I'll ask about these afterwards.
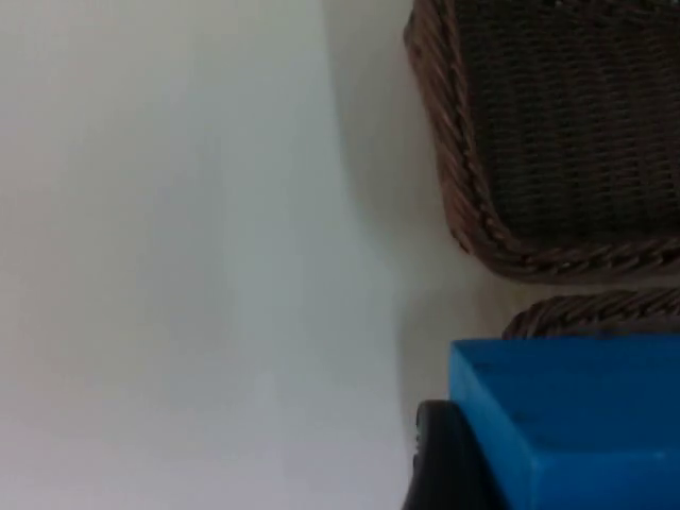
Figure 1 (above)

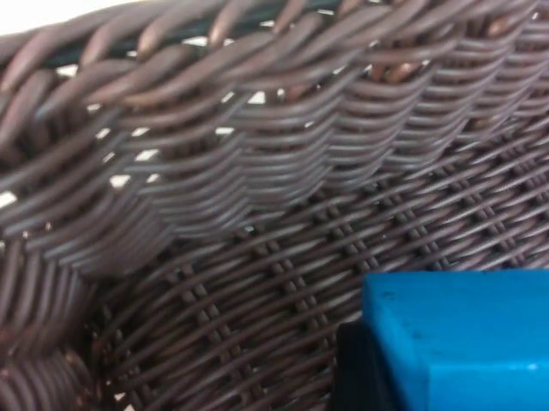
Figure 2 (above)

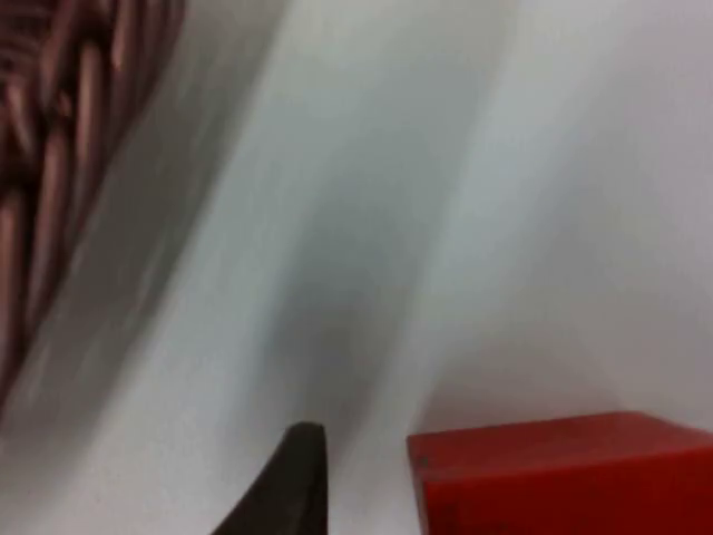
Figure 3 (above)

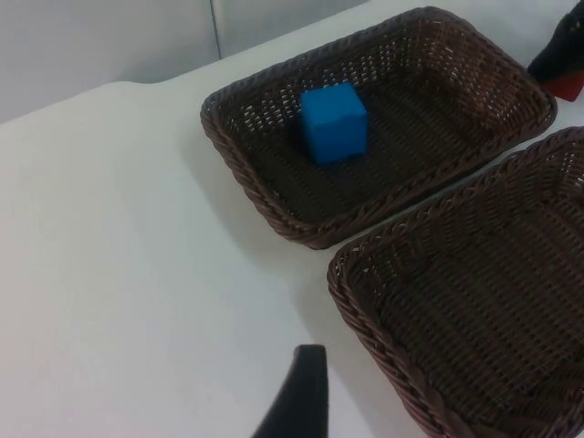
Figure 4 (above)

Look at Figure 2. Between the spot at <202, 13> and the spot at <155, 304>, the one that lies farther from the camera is the spot at <155, 304>.
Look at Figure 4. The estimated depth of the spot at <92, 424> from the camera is 427 mm.
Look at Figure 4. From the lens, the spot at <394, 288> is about 468 mm away.
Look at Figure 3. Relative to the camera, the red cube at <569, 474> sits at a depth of 96 mm.
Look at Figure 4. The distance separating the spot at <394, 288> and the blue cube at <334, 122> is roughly 157 mm.
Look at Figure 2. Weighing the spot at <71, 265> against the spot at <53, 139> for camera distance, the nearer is the spot at <53, 139>.
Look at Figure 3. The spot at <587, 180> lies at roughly 147 mm from the camera.
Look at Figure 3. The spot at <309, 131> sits 151 mm from the camera.
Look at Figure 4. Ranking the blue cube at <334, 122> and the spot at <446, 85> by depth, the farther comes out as the spot at <446, 85>.
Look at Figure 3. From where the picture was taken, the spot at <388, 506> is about 142 mm away.
